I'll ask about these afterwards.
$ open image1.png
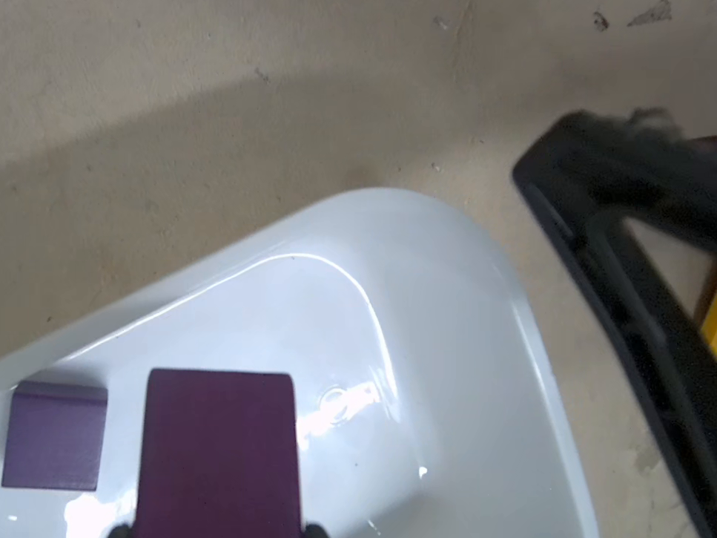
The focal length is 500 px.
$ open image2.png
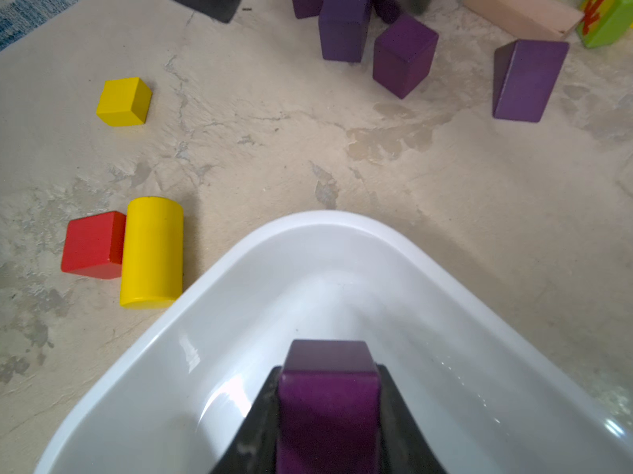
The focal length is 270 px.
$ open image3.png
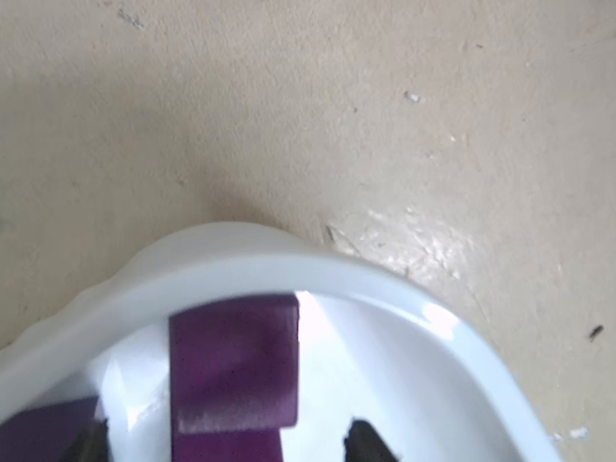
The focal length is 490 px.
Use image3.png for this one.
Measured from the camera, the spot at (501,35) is 142 millimeters away.
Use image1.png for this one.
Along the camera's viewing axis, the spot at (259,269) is 184 millimeters out.
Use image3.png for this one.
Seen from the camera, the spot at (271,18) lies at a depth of 124 millimeters.
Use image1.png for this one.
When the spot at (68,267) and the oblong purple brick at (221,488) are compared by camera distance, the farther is the spot at (68,267).
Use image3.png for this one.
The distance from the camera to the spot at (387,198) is 146 millimeters.
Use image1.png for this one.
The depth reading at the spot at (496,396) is 179 millimeters.
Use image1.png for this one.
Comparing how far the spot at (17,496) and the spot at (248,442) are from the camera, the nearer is the spot at (248,442).
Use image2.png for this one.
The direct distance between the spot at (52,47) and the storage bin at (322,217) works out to 339 millimeters.
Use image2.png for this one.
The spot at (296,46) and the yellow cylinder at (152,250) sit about 182 millimeters from each other.
